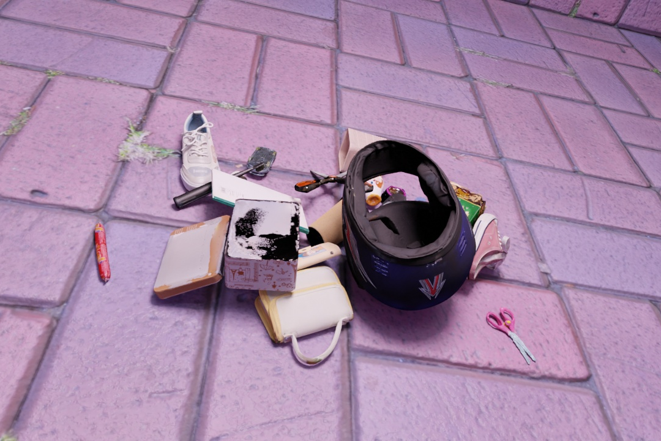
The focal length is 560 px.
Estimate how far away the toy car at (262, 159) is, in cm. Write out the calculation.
Edge pixels: (267, 147), (253, 175)
Real span across the view: about 7.5 cm
Span in the image = sqrt((267 - 253)^2 + (175 - 147)^2) = 31 px
Depth = focal length * real span / span in the image = 560 * 7.5 / 31 = 135.5 cm
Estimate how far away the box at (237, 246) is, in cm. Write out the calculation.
Edge pixels: (162, 255), (298, 248)
Real span across the view: about 25.2 cm
Span in the image = sqrt((298 - 162)^2 + (255 - 248)^2) = 136 px
Depth = focal length * real span / span in the image = 560 * 25.2 / 136 = 103.8 cm
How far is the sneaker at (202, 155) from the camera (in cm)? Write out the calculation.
Edge pixels: (190, 113), (202, 185)
Real span across the view: about 16.7 cm
Span in the image = sqrt((202 - 190)^2 + (185 - 113)^2) = 73 px
Depth = focal length * real span / span in the image = 560 * 16.7 / 73 = 128.1 cm
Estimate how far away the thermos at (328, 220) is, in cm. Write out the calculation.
Edge pixels: (337, 202), (337, 244)
Real span across the view: about 9.2 cm
Span in the image = 244 - 202 = 42 px
Depth = focal length * real span / span in the image = 560 * 9.2 / 42 = 122.7 cm
